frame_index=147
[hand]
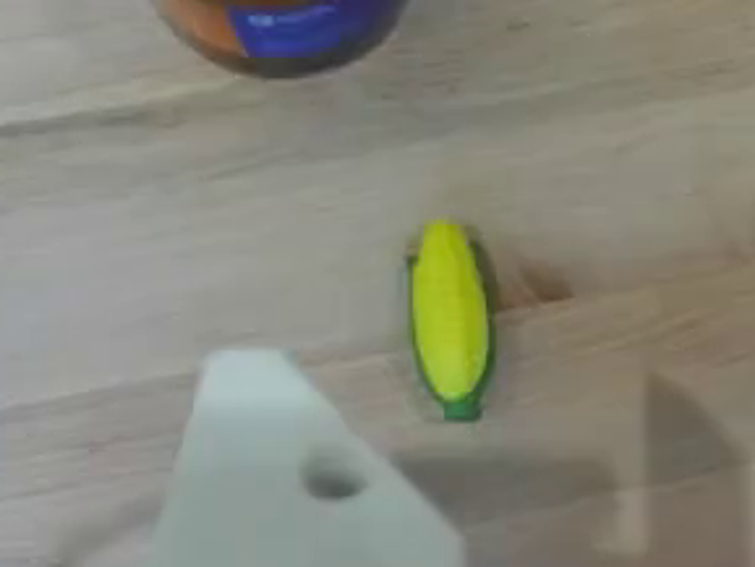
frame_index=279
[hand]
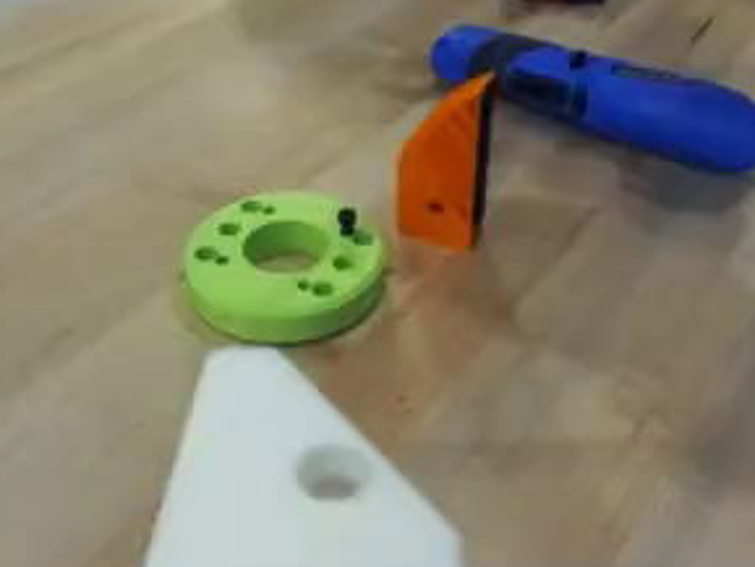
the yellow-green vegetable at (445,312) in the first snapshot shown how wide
3.8 centimeters
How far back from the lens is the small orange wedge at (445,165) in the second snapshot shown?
43.7 centimeters
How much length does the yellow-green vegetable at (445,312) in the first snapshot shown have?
8.8 centimeters
